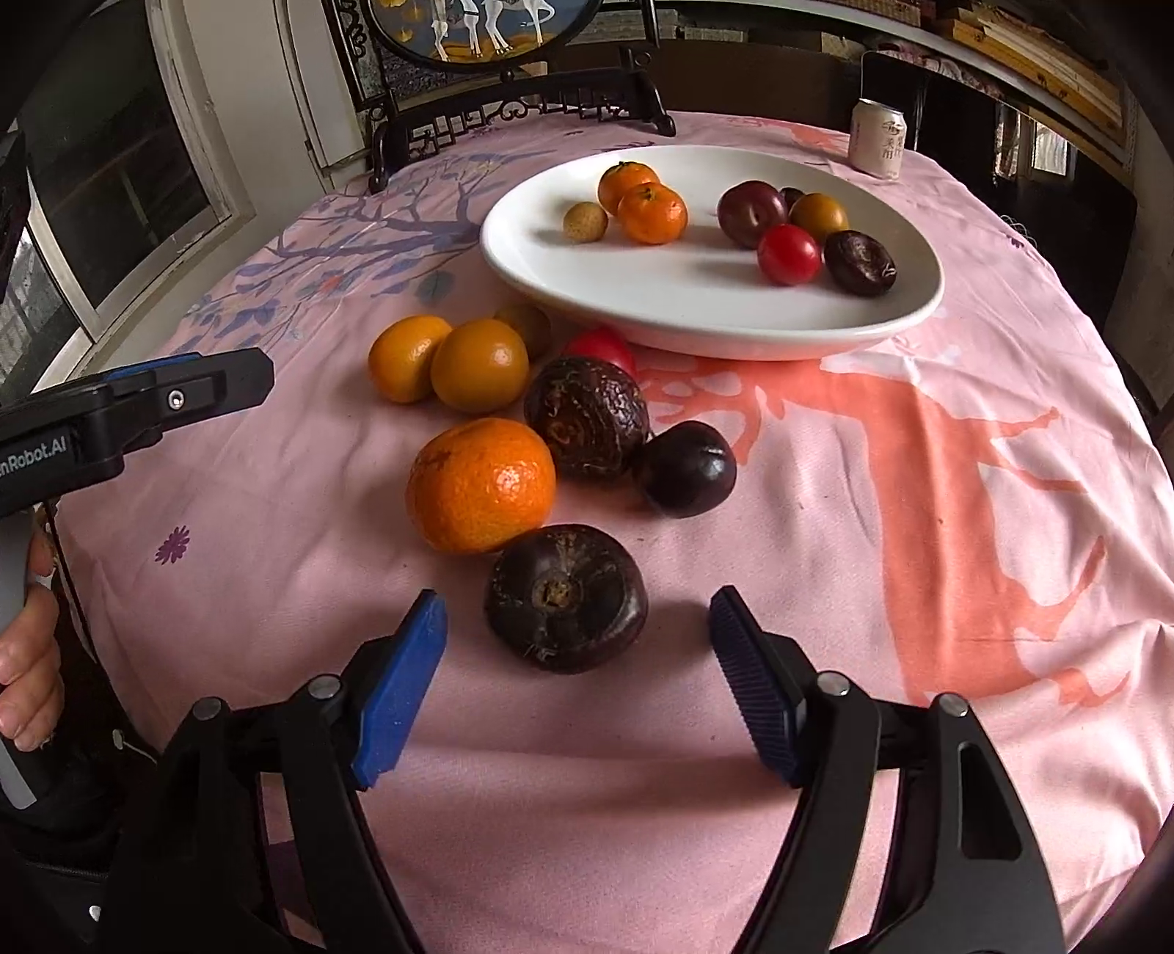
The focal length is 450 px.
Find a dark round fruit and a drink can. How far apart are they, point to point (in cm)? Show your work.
Dark round fruit: at (564, 597), depth ≈ 10.7 cm
Drink can: at (866, 150), depth ≈ 31.3 cm
Gap across the image ≈ 49.2 cm
Depth gap = 31.3 − 10.7 = 20.6 cm
Straight-line distance = √(gap across the image² + depth gap²) = √(49.2² + 20.6²) = 53.3 cm
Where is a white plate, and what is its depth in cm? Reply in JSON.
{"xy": [698, 293], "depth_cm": 19.6}
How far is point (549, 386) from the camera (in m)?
0.132
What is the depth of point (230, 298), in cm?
32.9
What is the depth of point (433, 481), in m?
0.114
